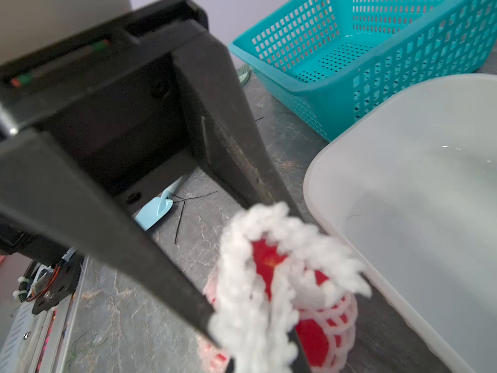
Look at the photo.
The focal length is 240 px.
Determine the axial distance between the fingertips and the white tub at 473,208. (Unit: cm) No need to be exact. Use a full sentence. To be level with the white tub at 473,208, the gripper must still advance 9 centimetres.
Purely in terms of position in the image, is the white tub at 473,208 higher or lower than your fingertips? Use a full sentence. In the image, the white tub at 473,208 appears higher than the fingertips.
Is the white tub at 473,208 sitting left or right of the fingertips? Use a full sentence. Horizontally, the white tub at 473,208 is offset from the gripper to the right.
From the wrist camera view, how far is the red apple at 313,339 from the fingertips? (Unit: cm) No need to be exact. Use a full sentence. The separation between the fingertips and the red apple at 313,339 measures 2 centimetres.
